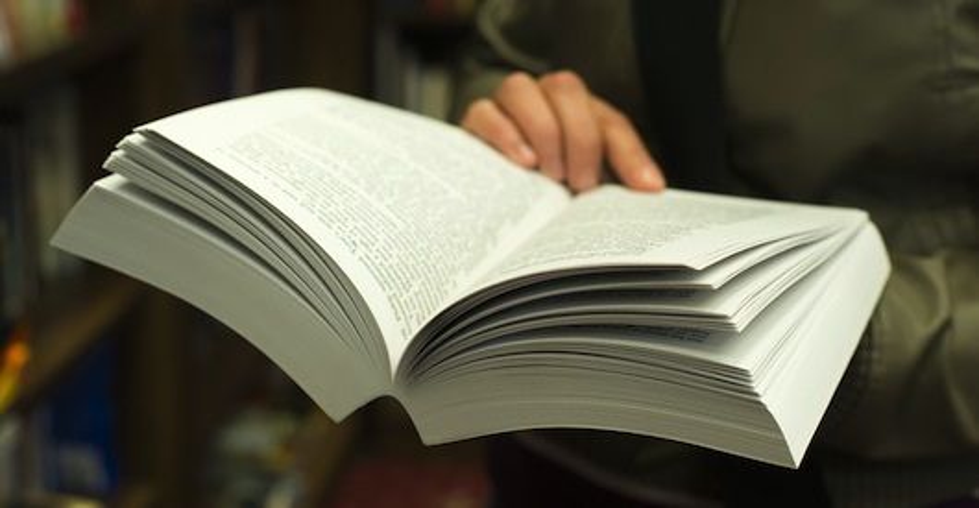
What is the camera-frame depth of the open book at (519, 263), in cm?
54.1
